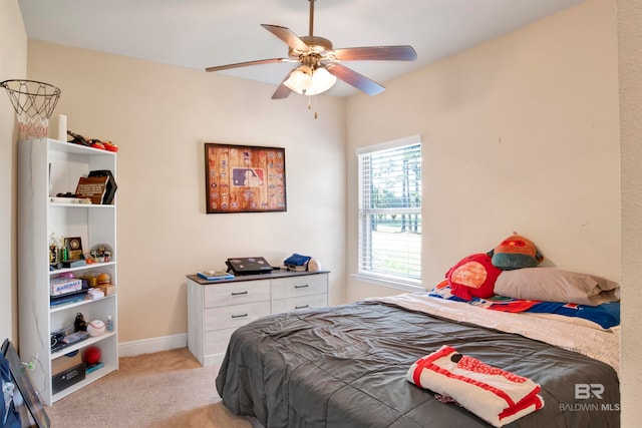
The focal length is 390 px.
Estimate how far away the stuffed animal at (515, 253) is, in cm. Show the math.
Opposite edges: (496, 267), (532, 241)
True size ≈ 30.8 cm
Size in pixels = √((532 - 496)² + (267 - 241)²) = 44 px
Depth = focal length · true size / size in pixels = 390 · 30.8 / 44 = 273.0 cm
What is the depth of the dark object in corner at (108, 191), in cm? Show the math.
Opposite edges: (95, 170), (112, 203)
True size ≈ 28.4 cm
Size in pixels = √((112 - 95)² + (203 - 170)²) = 37 px
Depth = focal length · true size / size in pixels = 390 · 28.4 / 37 = 299.4 cm
